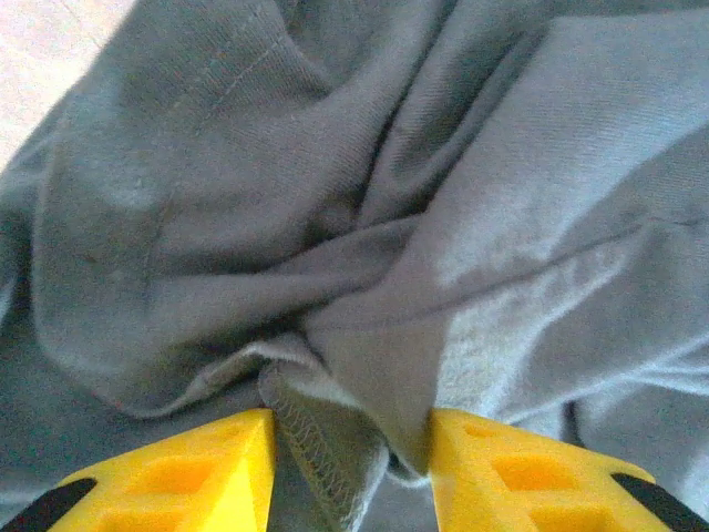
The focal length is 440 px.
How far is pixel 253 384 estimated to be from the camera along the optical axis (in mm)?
93

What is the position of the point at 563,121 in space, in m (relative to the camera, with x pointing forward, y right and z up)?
(0.082, 0.041, 0.028)

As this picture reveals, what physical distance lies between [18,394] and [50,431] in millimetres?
11

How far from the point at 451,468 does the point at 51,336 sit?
8.3cm

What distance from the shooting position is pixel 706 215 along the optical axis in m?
0.098

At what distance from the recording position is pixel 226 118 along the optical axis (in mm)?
91

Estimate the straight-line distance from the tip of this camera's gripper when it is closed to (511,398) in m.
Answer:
0.041

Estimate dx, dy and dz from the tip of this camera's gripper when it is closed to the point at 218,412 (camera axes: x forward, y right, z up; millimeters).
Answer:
(1, -29, 4)

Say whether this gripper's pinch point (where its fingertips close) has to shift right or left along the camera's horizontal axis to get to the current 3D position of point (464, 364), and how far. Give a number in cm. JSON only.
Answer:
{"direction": "right", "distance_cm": 2.3}

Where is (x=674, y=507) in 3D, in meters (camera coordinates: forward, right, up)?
(0.057, 0.043, -0.031)

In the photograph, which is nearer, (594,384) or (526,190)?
(526,190)

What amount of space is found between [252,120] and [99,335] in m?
0.055

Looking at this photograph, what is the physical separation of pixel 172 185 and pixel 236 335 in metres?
0.034

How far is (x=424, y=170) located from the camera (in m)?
0.093

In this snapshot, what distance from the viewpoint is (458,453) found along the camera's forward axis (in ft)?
0.239

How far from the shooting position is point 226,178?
0.091 metres

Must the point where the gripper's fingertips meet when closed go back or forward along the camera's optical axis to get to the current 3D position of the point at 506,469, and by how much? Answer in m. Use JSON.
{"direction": "back", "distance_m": 0.022}

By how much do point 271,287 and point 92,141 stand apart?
4.4cm

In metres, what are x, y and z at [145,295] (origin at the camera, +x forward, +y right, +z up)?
(0.093, -0.044, -0.006)

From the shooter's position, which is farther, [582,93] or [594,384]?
[594,384]

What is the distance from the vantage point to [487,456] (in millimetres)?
69

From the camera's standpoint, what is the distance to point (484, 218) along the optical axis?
0.082 meters

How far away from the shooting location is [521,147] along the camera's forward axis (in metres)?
0.082
